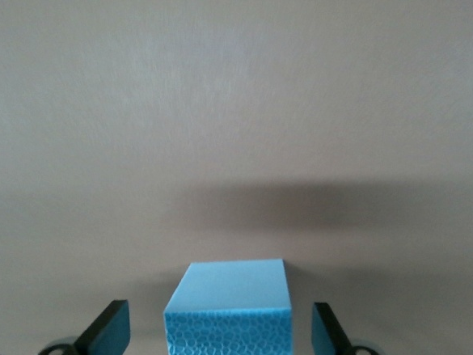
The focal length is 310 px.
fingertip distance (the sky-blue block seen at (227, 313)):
2.6cm
